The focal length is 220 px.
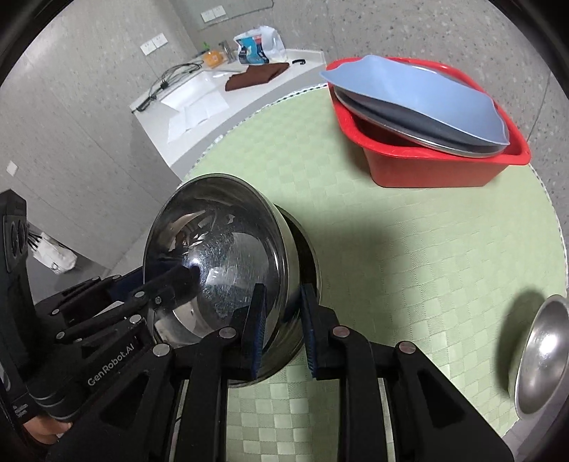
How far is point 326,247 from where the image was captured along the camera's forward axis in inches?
7.37

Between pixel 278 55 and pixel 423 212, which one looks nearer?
pixel 423 212

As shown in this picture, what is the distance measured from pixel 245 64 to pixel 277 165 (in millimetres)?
724

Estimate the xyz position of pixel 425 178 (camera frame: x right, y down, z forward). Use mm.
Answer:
(131, -51, 160)

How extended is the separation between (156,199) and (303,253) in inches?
64.87

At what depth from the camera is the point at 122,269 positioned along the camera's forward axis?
1.48m

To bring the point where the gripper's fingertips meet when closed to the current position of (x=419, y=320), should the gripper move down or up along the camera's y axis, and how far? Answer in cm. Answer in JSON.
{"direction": "down", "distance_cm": 3.0}

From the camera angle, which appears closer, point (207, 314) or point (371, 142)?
point (371, 142)

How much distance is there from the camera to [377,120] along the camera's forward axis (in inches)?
5.13

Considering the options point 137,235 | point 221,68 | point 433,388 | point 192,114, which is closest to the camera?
point 433,388

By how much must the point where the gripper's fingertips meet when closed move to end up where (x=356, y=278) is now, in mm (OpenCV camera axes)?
(61, -2, 39)

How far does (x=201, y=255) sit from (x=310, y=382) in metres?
0.14

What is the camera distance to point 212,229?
172 millimetres

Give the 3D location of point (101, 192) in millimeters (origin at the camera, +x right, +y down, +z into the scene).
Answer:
(-1216, -296, 1097)

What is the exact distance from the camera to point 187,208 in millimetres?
168

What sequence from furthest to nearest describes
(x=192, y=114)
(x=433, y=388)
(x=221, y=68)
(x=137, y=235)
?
(x=137, y=235) > (x=221, y=68) > (x=192, y=114) > (x=433, y=388)

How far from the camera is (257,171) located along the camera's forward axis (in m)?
0.25

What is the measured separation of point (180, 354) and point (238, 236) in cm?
10.7

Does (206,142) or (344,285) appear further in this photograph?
(206,142)

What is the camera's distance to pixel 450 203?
0.17 metres

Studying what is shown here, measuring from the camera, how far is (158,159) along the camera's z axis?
1.27 metres

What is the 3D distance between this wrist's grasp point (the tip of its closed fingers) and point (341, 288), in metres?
0.06

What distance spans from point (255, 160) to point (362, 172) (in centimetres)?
13.0

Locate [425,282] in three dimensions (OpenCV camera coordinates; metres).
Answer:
(0.119, 0.039, 0.147)

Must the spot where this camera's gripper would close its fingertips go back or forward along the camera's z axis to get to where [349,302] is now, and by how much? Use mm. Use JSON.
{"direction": "forward", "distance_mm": 32}

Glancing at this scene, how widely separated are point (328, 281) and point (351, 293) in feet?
0.07

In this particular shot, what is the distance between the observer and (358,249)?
7.01 inches
